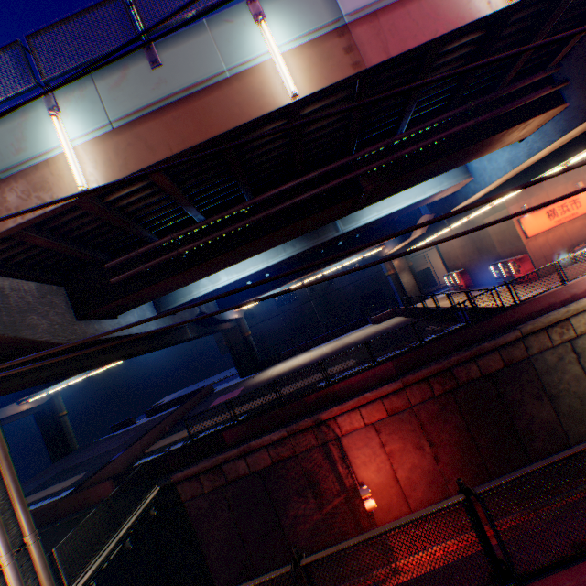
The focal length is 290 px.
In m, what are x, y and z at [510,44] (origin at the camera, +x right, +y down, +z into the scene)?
(6.06, -6.93, 8.16)

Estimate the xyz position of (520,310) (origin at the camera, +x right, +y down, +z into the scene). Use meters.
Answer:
(11.05, 0.87, 14.23)

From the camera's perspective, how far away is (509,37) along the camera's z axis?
7871 mm

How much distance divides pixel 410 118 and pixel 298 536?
18168 millimetres

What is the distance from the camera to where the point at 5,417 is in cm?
3170

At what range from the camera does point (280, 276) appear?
8.14 ft

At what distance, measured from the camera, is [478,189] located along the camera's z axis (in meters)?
14.9

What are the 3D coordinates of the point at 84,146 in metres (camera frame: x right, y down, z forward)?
(-4.64, -3.26, 6.53)

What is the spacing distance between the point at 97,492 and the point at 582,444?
19161mm

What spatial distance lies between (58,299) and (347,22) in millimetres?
11127

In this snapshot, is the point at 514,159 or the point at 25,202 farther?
the point at 514,159

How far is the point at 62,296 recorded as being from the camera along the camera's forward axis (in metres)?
9.70

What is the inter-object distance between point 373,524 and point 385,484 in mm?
2408

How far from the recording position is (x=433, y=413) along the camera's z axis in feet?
46.0

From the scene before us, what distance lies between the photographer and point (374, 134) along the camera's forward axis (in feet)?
30.9

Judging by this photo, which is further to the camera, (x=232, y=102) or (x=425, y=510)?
(x=232, y=102)

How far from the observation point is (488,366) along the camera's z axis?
550 inches

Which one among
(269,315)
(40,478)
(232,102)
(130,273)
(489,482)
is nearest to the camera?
(489,482)

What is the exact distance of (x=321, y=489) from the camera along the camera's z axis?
14.1 meters

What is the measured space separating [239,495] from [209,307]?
13.7m

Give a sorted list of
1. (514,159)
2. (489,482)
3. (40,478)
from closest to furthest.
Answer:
(489,482), (514,159), (40,478)

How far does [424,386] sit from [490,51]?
41.3 feet
